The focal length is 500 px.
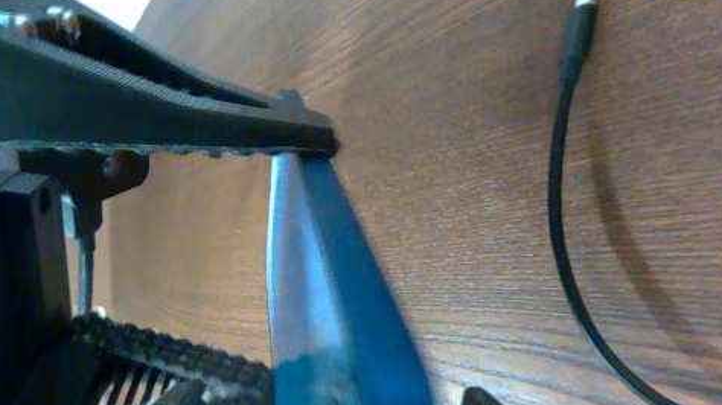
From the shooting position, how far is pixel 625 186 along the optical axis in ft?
0.549

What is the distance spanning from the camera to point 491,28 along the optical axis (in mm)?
214

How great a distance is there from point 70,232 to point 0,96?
11.5cm

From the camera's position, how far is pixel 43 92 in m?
0.076

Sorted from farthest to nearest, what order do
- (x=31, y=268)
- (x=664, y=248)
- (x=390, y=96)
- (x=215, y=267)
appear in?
(x=215, y=267) > (x=390, y=96) > (x=664, y=248) > (x=31, y=268)

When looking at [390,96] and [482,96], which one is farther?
[390,96]

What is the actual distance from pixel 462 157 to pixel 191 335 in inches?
15.22

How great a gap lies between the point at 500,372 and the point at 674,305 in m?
0.072

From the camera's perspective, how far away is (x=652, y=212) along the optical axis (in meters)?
0.160

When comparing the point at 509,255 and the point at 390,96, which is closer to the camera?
the point at 509,255

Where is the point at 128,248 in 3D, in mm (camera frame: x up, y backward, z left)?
(-71, -738, 358)

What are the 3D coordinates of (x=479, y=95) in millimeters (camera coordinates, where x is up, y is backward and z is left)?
(46, -217, -50)

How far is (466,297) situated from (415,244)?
4.0 cm

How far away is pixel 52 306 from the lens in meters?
0.143

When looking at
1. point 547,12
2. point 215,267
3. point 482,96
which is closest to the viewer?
point 547,12

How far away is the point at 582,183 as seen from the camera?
179 millimetres

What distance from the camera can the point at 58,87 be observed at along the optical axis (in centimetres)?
7.7

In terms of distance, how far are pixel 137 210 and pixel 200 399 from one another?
2.190ft

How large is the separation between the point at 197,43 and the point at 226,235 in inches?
8.48

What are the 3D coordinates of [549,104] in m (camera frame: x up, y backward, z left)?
(0.037, -0.191, -0.070)

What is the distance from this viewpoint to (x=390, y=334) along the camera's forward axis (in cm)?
7.9

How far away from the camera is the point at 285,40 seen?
1.174 ft

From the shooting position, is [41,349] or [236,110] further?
[41,349]
